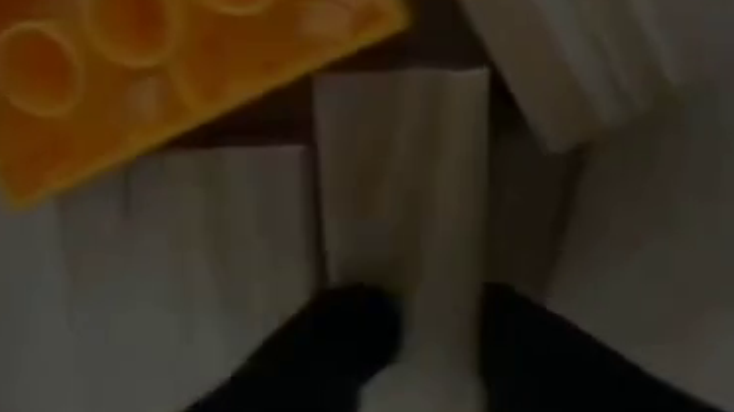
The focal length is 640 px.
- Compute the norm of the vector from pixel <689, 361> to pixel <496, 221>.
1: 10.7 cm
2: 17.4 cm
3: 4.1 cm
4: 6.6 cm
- 3: 4.1 cm
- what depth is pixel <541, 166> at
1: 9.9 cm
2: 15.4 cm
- 1: 9.9 cm
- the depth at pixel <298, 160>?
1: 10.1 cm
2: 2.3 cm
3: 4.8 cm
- 1: 10.1 cm
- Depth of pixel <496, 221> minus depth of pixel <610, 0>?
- 2.2 cm
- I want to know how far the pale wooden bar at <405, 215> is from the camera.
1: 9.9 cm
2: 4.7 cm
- 1: 9.9 cm
